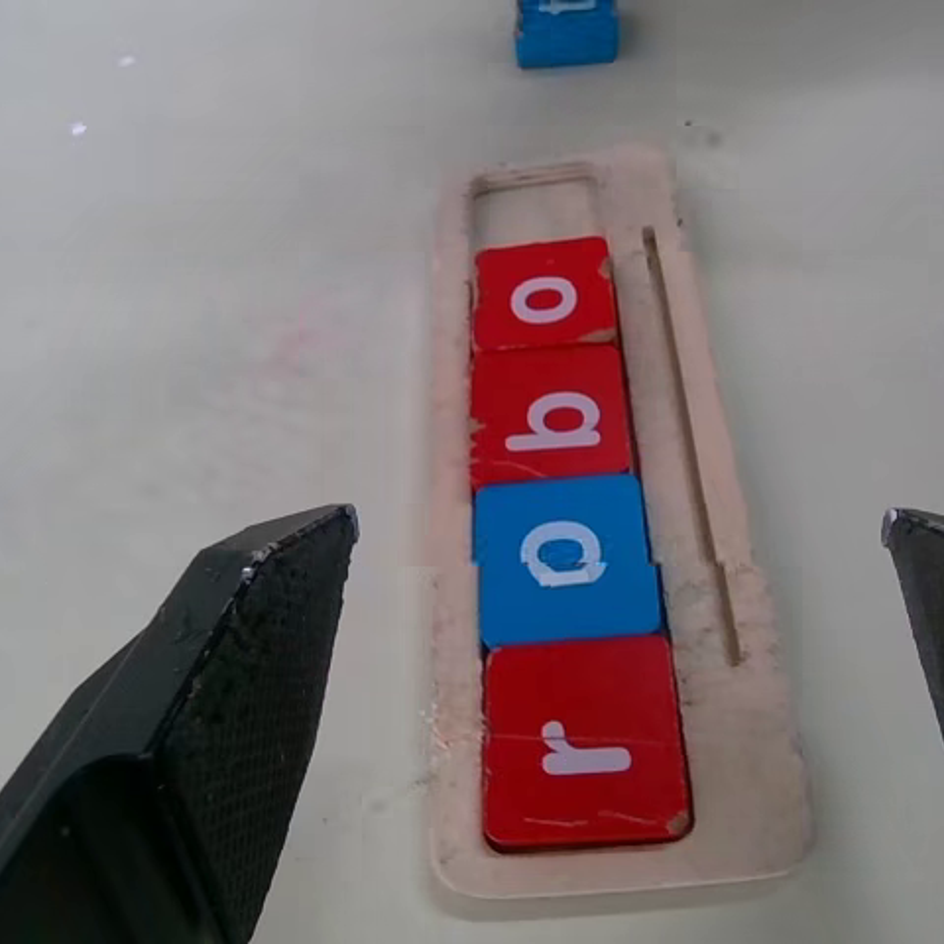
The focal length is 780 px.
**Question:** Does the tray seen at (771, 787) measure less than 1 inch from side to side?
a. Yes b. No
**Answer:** b. No

